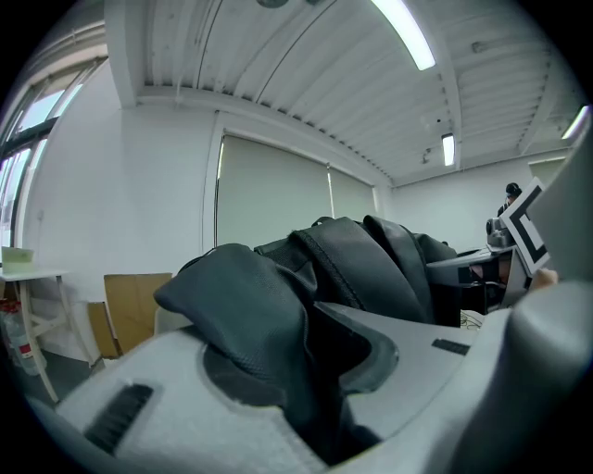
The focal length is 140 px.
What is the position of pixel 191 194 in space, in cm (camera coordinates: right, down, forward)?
(-90.7, -36.1, 100.8)

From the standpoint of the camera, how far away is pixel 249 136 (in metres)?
1.494

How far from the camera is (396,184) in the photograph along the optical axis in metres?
3.301

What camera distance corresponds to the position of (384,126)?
165.7cm

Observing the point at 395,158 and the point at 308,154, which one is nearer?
the point at 308,154

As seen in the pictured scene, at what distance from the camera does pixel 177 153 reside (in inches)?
36.60

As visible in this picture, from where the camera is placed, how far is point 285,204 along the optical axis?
1758 mm

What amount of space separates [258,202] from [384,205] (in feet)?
9.959

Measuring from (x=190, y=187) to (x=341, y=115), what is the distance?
2.081 metres

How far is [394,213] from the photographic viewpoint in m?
3.392

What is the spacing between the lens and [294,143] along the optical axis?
1774 mm

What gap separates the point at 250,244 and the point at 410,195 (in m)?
4.047

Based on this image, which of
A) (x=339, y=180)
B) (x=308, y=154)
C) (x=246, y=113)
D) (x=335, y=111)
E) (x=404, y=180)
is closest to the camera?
(x=246, y=113)

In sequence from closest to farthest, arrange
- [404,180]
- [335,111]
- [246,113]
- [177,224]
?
[177,224] < [246,113] < [335,111] < [404,180]

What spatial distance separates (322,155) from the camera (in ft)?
6.807

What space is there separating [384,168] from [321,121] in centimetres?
219.2

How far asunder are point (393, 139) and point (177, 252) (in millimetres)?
3423

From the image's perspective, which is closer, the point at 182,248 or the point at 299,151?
the point at 182,248

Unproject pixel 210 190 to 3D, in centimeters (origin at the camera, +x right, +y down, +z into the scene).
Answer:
(-76.8, -41.6, 109.8)

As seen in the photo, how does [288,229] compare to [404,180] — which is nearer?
[288,229]

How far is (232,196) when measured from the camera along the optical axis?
4.572ft

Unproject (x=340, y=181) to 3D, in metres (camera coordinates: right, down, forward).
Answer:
(0.813, -1.029, 2.453)

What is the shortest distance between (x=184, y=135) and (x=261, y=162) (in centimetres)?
92.1
